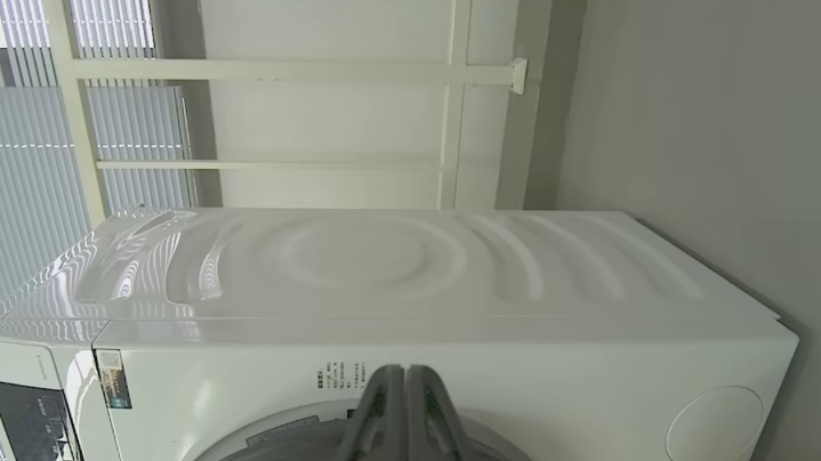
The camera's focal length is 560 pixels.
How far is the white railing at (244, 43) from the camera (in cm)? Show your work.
True span ≈ 81.0 cm
Edges: (52, 52), (468, 33)
Apparent span = √((468 − 52)² + (52 − 33)²) = 416 px
Distance = focal length × true span ÷ apparent span = 560 × 81.0 ÷ 416 = 109.0 cm
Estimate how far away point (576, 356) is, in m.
0.517
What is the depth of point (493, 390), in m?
0.529
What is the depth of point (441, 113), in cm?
121.9
